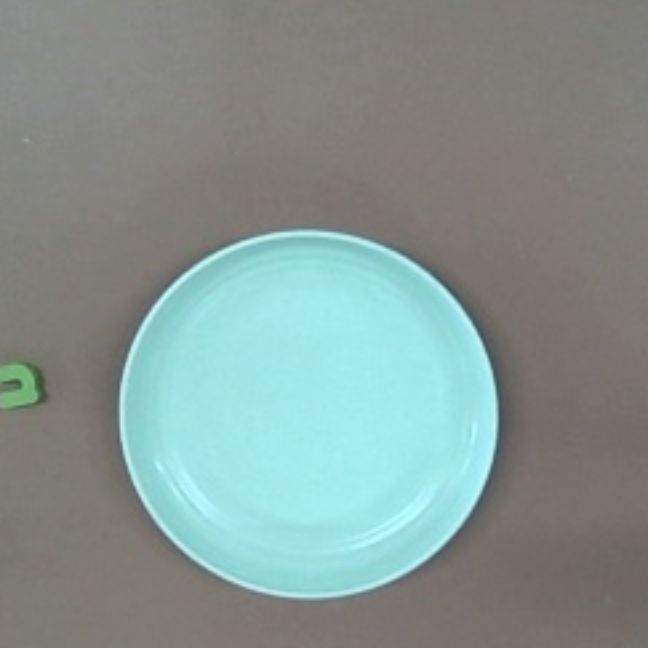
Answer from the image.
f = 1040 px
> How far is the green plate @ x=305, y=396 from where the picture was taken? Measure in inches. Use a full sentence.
Looking through the camera, the green plate @ x=305, y=396 is about 22.0 inches away.
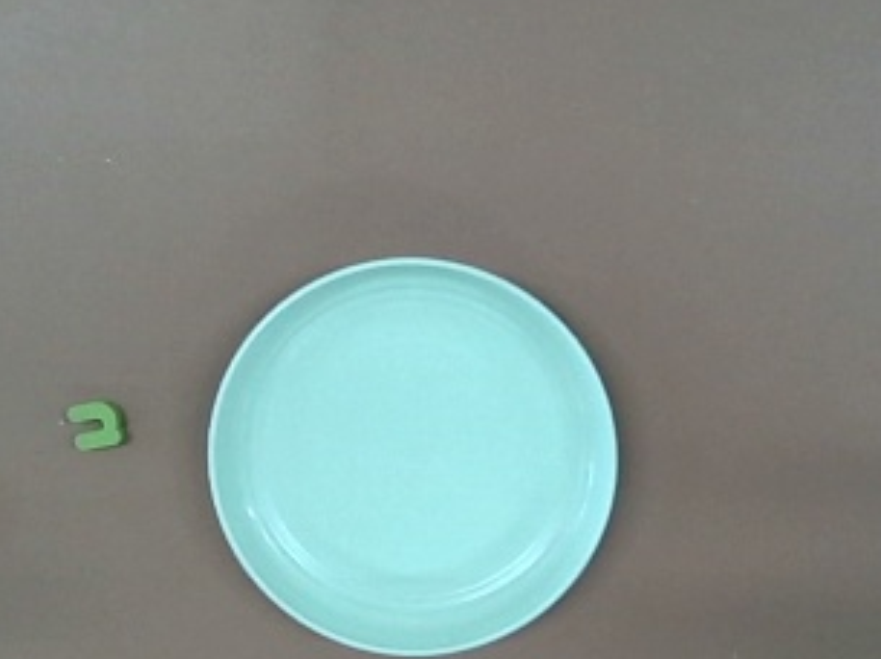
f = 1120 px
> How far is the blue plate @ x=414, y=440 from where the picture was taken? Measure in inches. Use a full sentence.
Looking through the camera, the blue plate @ x=414, y=440 is about 22.0 inches away.
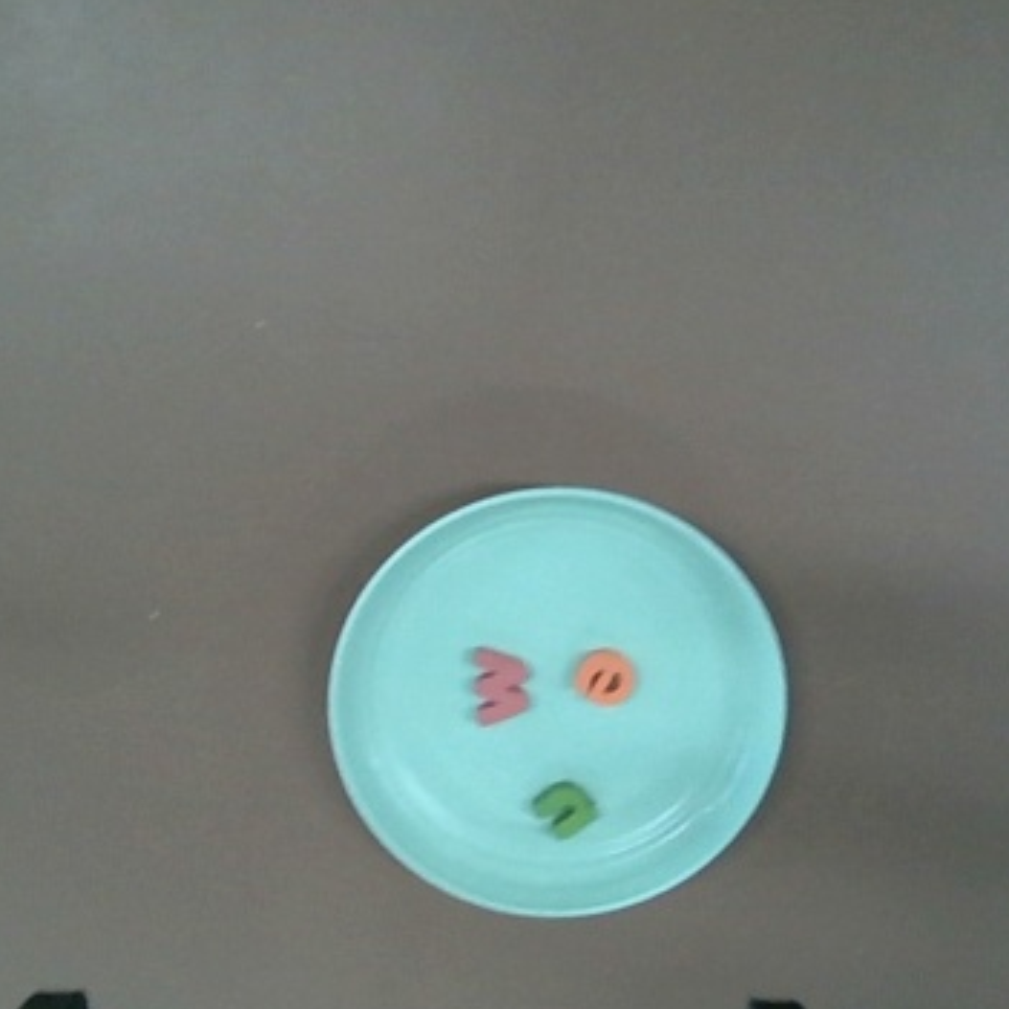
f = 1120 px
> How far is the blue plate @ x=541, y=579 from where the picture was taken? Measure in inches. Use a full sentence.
Looking through the camera, the blue plate @ x=541, y=579 is about 19.2 inches away.
